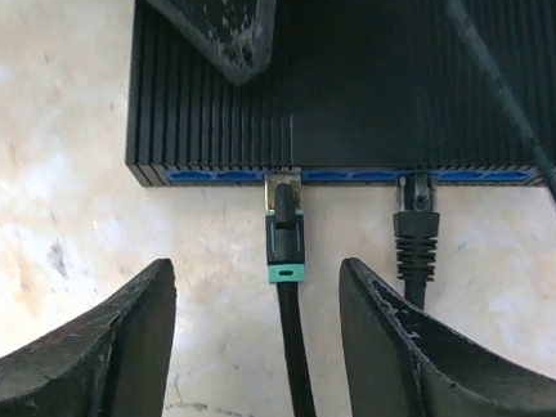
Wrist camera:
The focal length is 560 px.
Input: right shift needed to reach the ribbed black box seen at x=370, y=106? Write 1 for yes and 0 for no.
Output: 1
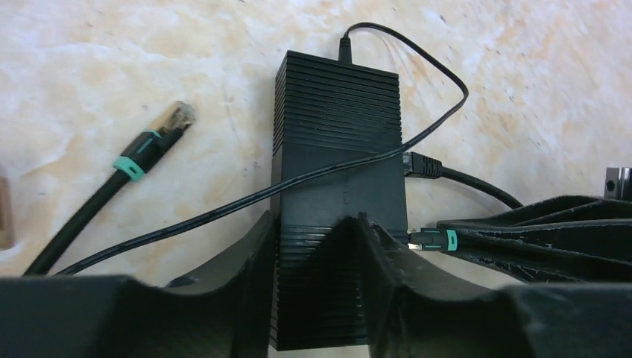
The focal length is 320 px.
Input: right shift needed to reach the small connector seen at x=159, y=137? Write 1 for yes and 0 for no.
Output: 0
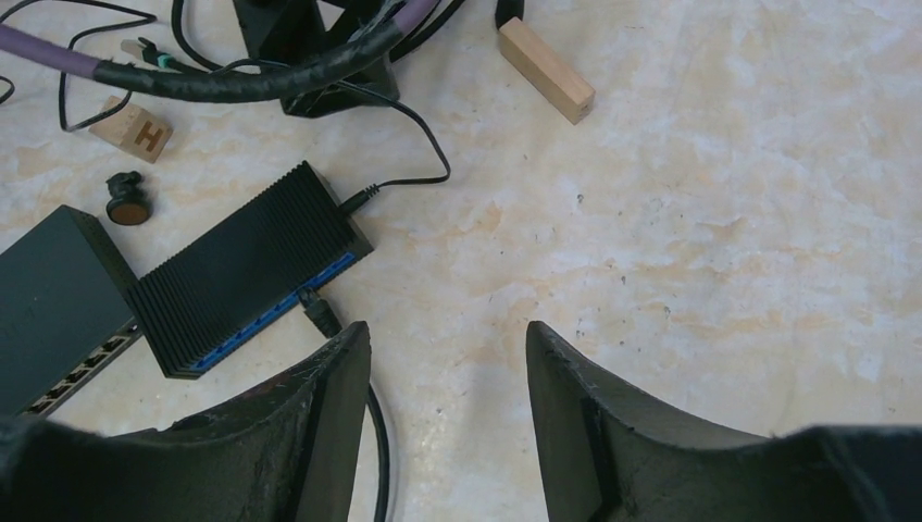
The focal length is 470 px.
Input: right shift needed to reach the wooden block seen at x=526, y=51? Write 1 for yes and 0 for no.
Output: 1
